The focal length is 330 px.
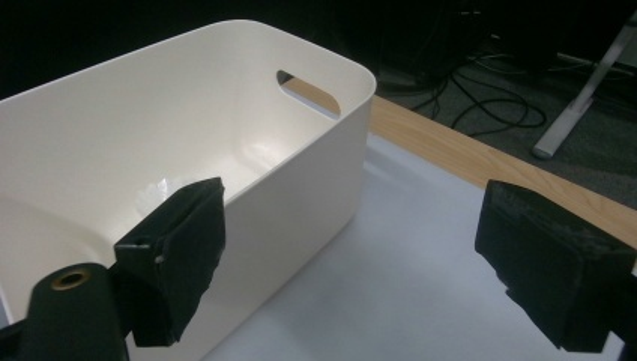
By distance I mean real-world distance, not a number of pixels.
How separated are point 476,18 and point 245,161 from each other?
63.53 inches

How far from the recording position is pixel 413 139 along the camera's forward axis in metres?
0.433

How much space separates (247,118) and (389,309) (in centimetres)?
23.9

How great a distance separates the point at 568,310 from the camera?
0.064 meters

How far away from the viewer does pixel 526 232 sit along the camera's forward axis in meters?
0.074

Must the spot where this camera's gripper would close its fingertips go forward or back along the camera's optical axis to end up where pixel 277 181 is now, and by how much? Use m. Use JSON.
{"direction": "forward", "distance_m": 0.062}

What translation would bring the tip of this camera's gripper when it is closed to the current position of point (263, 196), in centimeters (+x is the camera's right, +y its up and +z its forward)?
(-3.7, -0.2, 6.0)

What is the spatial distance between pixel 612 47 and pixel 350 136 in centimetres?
150.3

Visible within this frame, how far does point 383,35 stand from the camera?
136.9 centimetres

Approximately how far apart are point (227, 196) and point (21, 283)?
172 mm

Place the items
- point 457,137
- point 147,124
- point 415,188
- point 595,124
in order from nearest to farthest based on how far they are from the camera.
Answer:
point 147,124, point 415,188, point 457,137, point 595,124

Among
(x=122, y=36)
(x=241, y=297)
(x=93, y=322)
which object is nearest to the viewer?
(x=93, y=322)

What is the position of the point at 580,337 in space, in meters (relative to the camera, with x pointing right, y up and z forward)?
(0.053, -0.032, 0.066)

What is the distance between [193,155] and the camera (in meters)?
0.347

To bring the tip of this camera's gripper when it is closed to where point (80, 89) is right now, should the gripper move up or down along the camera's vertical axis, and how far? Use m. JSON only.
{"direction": "up", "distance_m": 0.075}

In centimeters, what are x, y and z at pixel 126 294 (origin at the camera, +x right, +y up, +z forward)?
(-3.8, -2.3, 6.4)

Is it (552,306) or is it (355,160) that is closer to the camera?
(552,306)

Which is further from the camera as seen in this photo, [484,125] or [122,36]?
[484,125]

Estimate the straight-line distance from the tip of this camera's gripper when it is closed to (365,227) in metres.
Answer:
0.212

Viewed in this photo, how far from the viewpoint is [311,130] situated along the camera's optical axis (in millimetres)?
319

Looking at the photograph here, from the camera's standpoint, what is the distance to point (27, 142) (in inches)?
9.28

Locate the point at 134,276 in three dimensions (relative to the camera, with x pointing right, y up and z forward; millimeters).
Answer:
(-35, -19, 63)

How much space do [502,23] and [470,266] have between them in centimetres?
189.5

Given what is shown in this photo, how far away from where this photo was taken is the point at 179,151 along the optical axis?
1.091 ft

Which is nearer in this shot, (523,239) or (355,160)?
(523,239)

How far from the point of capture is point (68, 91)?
0.239 m

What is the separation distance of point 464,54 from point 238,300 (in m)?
1.827
